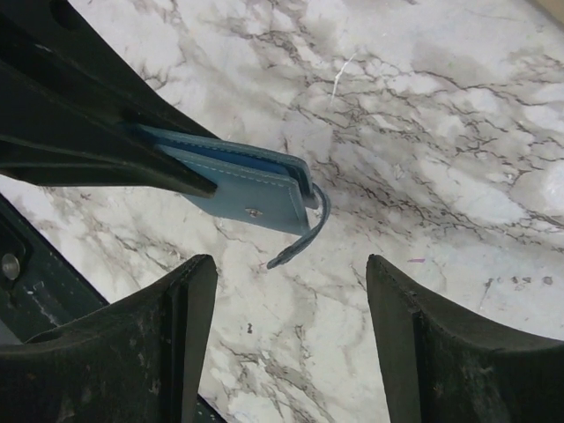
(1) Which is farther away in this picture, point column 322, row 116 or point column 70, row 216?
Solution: Point column 70, row 216
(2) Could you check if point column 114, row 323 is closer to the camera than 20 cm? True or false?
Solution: True
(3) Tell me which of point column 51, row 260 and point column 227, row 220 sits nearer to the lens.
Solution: Point column 227, row 220
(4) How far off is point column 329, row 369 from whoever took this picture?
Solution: About 30.9 cm
